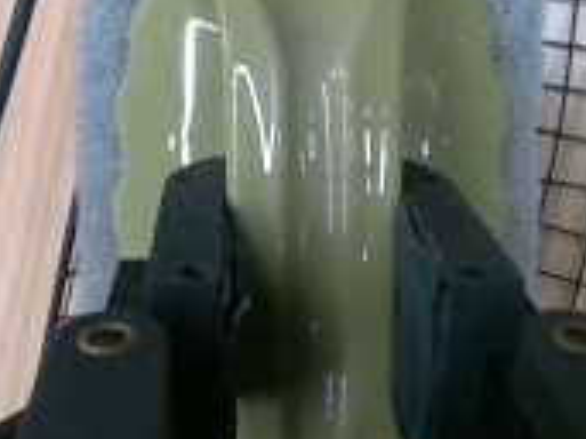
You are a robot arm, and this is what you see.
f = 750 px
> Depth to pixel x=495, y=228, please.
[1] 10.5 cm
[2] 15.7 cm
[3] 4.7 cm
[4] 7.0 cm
1
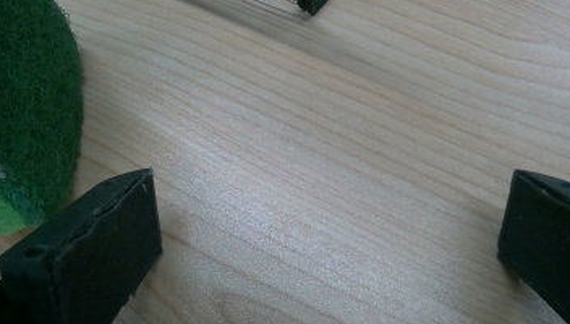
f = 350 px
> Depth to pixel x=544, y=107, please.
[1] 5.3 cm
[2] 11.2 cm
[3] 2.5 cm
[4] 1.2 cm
2
